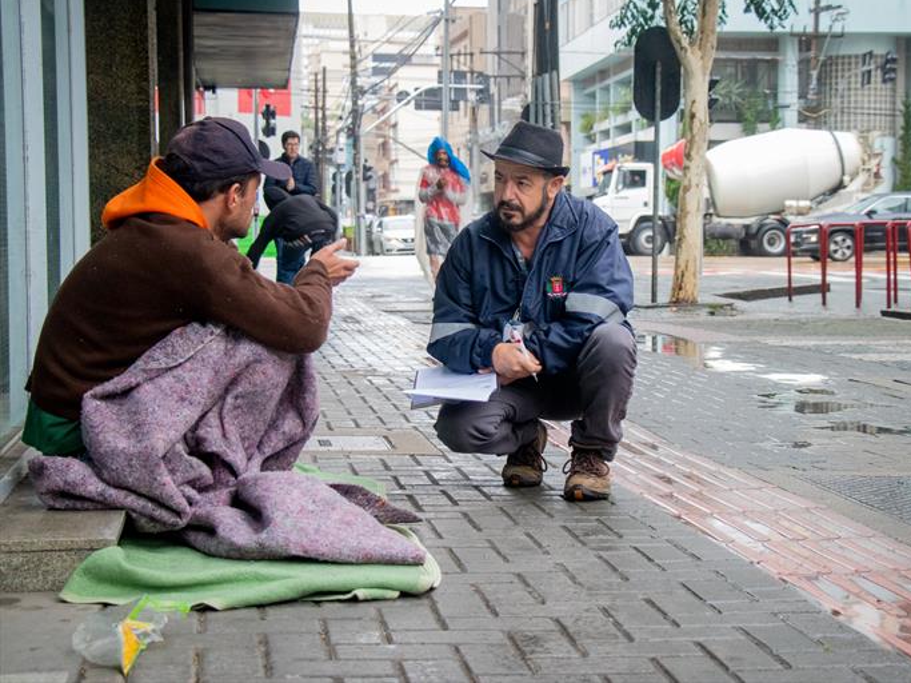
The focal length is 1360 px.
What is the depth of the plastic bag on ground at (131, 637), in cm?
321.1
